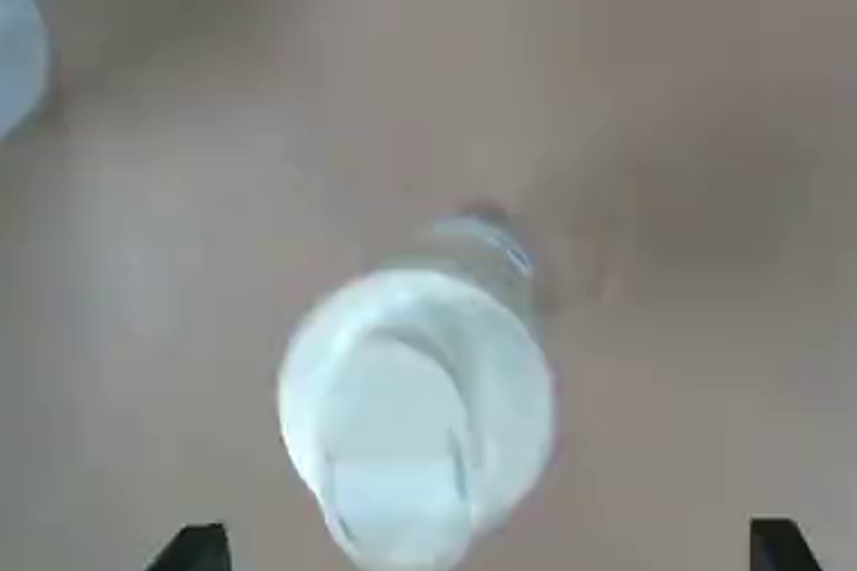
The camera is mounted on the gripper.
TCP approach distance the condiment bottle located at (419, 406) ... 0.06 m
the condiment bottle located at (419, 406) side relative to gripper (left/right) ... Left
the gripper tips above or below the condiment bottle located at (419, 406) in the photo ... Below
